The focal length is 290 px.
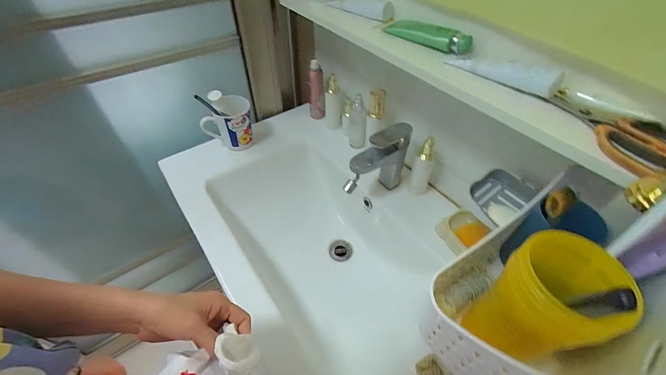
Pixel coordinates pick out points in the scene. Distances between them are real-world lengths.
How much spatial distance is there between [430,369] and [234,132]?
0.634m

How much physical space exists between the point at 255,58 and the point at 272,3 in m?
0.316

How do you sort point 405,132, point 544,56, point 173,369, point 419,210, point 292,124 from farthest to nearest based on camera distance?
point 292,124
point 419,210
point 405,132
point 544,56
point 173,369

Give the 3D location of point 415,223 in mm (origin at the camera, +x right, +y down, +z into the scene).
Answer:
(195, 85, 689)

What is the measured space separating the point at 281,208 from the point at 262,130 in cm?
23.3

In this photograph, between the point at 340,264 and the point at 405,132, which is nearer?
the point at 405,132

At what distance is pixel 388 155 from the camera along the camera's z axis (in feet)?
1.922

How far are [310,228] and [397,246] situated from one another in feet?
0.761

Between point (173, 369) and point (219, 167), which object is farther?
point (219, 167)

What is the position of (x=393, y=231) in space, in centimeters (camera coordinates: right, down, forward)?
(14.9, 11.0, 72.4)

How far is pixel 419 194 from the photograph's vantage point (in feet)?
2.247

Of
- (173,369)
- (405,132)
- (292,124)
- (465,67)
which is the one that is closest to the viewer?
(173,369)

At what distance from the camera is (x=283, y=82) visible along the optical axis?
3.306 feet

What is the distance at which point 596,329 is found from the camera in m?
0.182

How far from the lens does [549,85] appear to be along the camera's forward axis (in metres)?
0.369

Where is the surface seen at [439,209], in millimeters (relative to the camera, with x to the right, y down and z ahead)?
(244, 50, 669)

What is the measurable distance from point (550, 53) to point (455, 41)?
0.137 m

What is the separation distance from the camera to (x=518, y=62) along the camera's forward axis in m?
0.390

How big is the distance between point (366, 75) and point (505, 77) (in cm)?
30.6

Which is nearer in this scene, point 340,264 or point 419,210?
point 419,210

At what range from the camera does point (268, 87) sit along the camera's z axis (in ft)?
3.568

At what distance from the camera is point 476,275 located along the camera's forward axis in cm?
33.2

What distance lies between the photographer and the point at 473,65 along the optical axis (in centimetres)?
43.1
